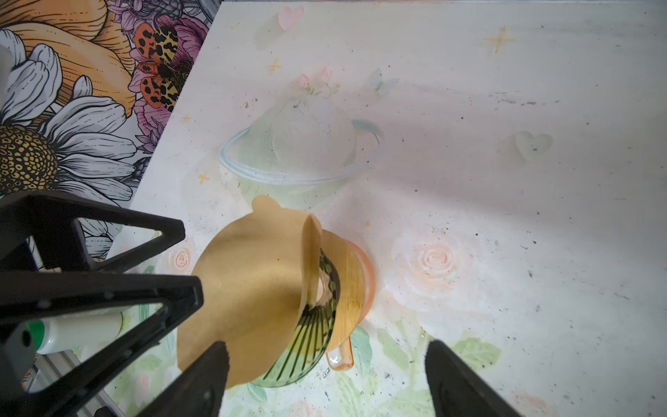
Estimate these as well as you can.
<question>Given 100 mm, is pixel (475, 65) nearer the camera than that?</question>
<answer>no</answer>
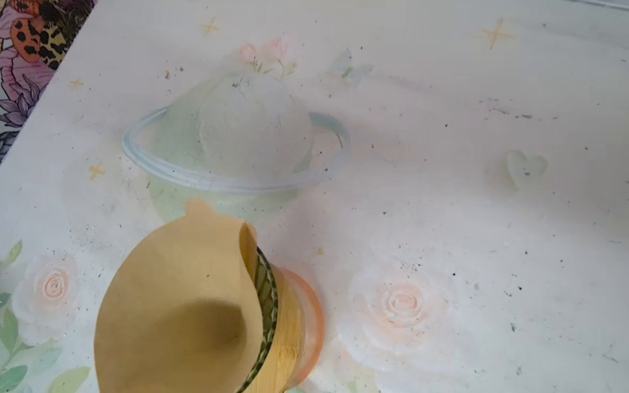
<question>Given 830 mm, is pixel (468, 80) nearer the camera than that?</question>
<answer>yes</answer>
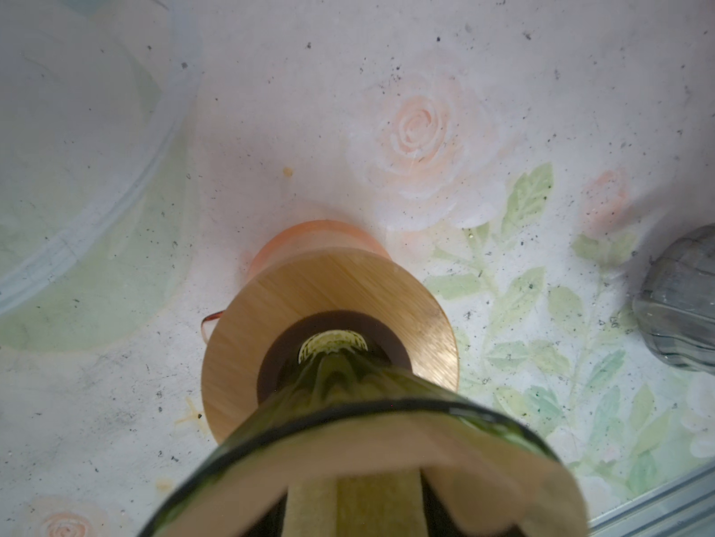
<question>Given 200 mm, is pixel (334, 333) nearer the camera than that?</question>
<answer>yes</answer>
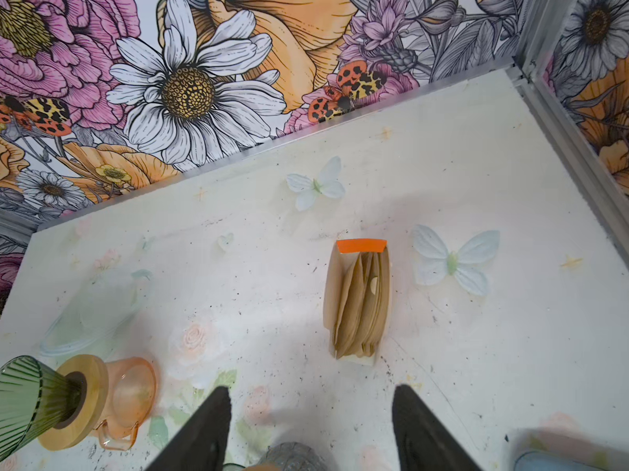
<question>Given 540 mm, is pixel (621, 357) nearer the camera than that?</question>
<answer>yes</answer>
